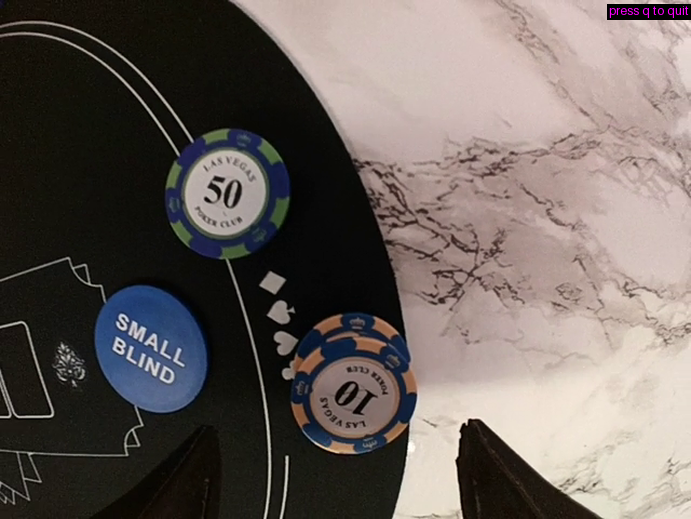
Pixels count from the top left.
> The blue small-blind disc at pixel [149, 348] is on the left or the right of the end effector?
left
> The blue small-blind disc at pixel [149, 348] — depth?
around 12.2 cm
